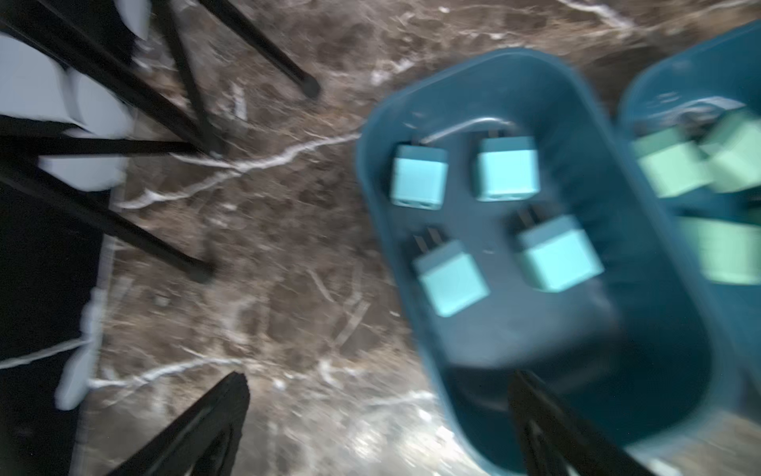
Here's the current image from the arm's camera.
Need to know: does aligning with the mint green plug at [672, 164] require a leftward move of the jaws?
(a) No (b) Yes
a
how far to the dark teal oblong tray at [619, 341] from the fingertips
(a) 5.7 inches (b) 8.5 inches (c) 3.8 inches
b
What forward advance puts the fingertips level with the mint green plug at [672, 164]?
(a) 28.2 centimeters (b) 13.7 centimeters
b
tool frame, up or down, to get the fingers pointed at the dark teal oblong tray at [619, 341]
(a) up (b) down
b
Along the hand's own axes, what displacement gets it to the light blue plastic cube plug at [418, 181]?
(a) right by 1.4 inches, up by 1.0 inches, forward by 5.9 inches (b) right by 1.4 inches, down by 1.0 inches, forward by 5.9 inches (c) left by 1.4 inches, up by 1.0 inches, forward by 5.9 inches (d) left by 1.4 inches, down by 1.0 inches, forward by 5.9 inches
a
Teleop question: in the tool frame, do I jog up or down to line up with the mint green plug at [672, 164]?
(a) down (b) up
b
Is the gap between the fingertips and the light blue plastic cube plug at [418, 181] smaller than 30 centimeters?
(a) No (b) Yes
b
